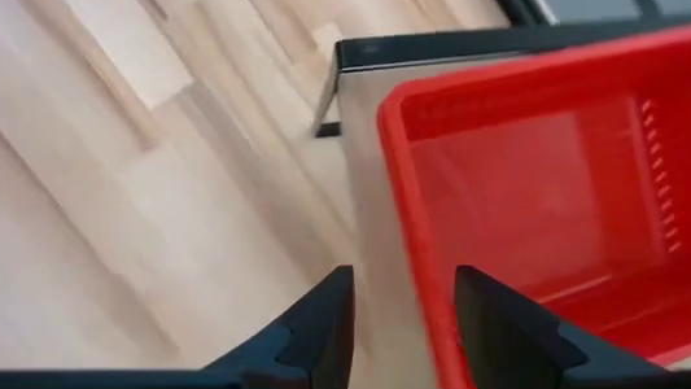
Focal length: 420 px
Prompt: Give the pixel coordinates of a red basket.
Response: (581, 193)

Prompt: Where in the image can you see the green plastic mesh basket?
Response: no green plastic mesh basket in view

